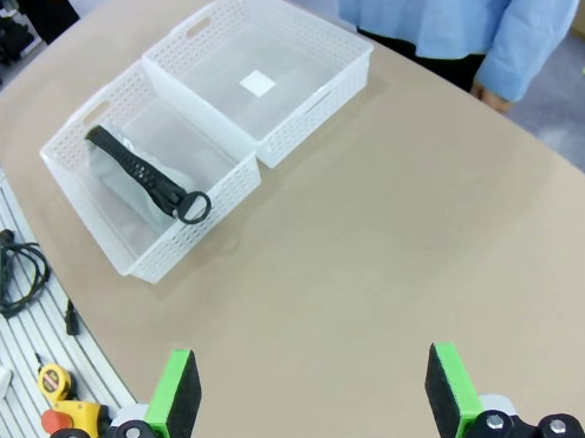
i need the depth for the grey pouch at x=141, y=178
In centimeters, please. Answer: 48.0 cm.
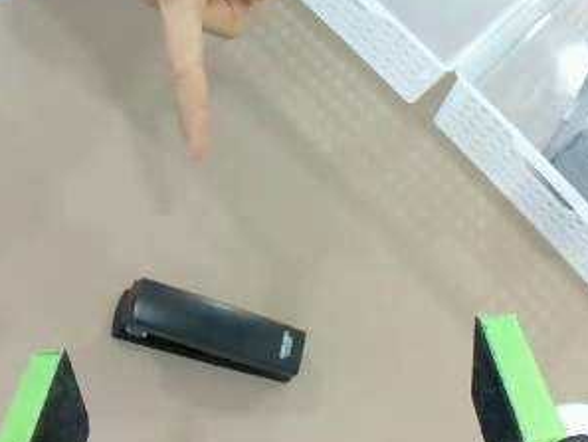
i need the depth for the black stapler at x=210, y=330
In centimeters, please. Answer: 41.8 cm.
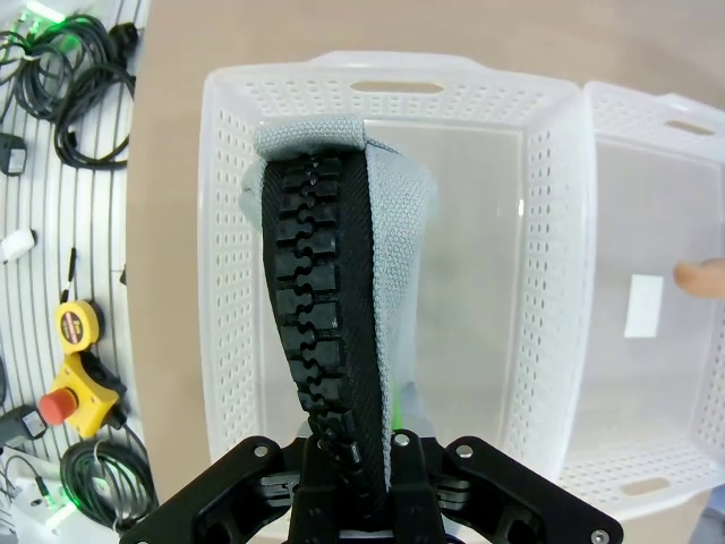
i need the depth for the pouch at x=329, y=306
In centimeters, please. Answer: 7.6 cm.
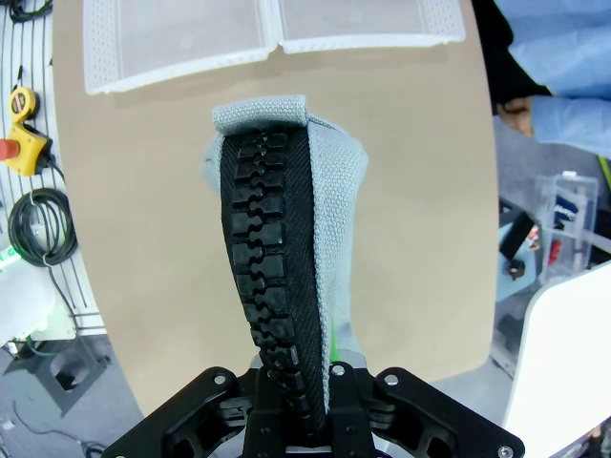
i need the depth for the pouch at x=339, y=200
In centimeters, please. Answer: 9.5 cm.
